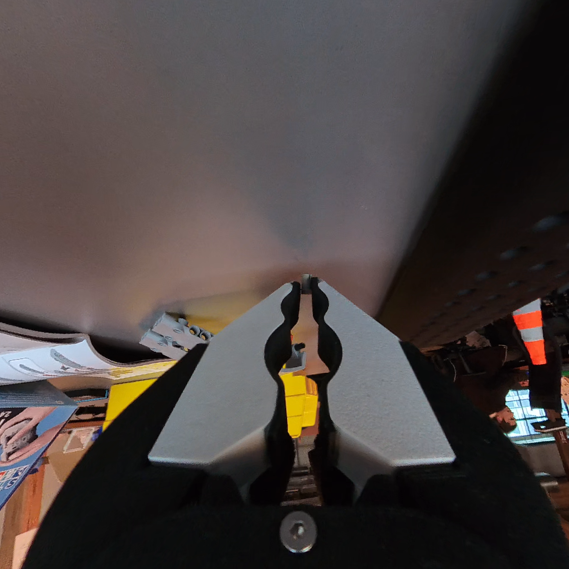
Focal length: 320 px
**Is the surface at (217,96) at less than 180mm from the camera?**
Yes.

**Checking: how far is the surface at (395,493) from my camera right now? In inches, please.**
Approximately 2.1in.

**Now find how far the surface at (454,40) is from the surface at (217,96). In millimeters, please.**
~49mm

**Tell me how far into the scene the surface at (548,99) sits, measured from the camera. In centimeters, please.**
I'd estimate 6.0cm.

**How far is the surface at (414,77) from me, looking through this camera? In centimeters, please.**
Looks like 7.2cm.

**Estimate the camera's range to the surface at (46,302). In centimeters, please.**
16.8cm, roughly.

